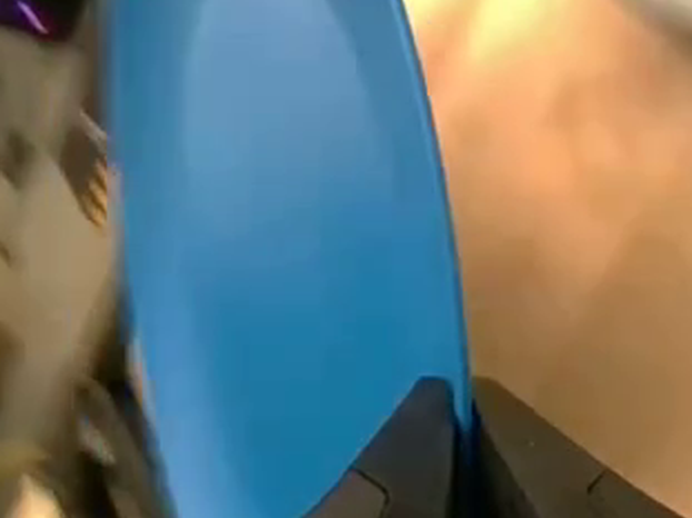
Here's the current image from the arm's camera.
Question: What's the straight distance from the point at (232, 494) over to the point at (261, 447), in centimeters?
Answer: 1.9

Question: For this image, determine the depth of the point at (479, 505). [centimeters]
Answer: 8.7

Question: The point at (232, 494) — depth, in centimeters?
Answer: 19.1

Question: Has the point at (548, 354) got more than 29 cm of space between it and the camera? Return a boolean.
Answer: false

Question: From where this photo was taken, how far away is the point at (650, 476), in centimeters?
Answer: 19.1

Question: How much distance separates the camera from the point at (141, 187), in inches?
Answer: 9.2

